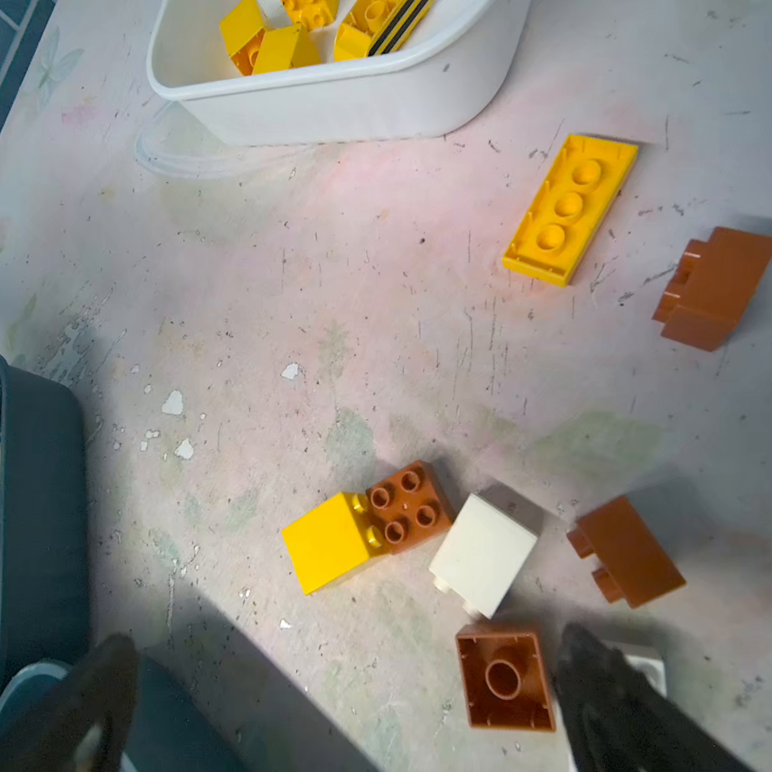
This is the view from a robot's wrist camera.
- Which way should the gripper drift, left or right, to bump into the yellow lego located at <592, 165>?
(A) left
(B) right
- (B)
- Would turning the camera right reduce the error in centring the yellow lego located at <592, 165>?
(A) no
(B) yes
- (B)
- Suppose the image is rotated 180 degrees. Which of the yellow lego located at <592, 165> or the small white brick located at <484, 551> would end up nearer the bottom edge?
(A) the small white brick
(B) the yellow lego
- (B)
